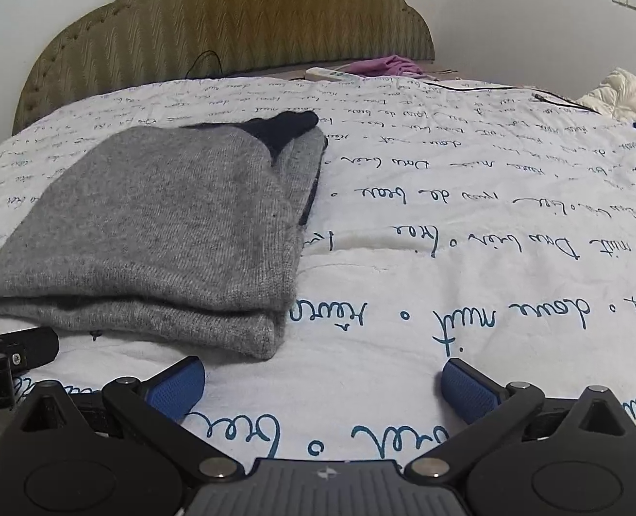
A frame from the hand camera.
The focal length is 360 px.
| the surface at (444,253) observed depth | 0.198 meters |
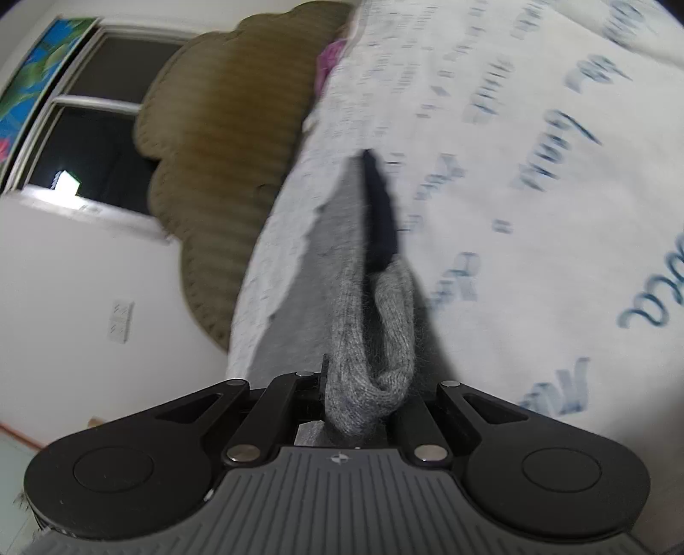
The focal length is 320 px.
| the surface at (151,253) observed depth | 1.133 meters |
